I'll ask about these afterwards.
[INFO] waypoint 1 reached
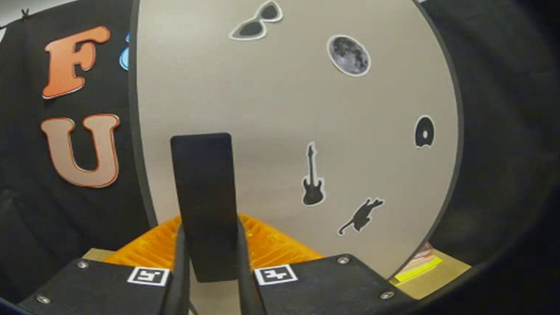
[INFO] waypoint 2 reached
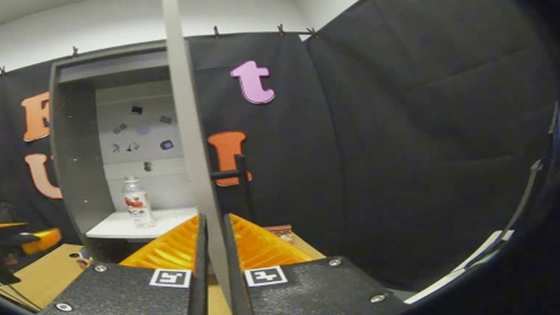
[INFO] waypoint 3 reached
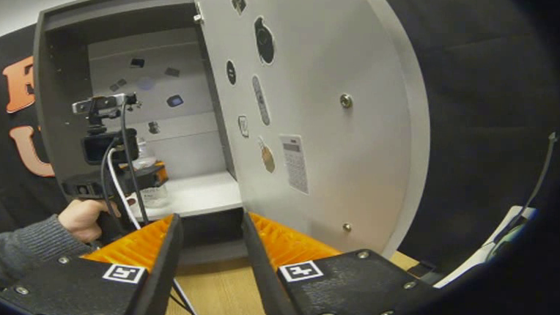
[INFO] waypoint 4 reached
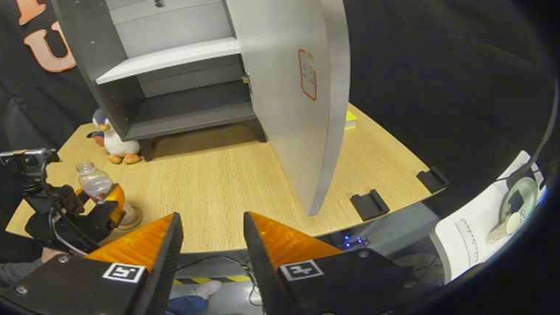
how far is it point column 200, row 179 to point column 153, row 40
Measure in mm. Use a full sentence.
The distance from point column 200, row 179 to point column 153, row 40 is 609 mm.
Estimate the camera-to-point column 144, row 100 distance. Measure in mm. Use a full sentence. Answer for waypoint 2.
The distance from the camera to point column 144, row 100 is 765 mm.
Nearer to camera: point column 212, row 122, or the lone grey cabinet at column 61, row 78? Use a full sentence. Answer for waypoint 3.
Of the lone grey cabinet at column 61, row 78 and point column 212, row 122, the one nearer the lens is the lone grey cabinet at column 61, row 78.
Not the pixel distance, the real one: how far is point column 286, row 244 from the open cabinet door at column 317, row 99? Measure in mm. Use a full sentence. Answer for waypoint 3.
The distance of point column 286, row 244 from the open cabinet door at column 317, row 99 is about 103 mm.
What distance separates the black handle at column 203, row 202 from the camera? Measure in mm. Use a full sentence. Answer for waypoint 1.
From the lens, the black handle at column 203, row 202 is about 125 mm away.
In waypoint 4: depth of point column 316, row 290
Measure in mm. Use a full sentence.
From where the picture was taken, point column 316, row 290 is about 76 mm away.
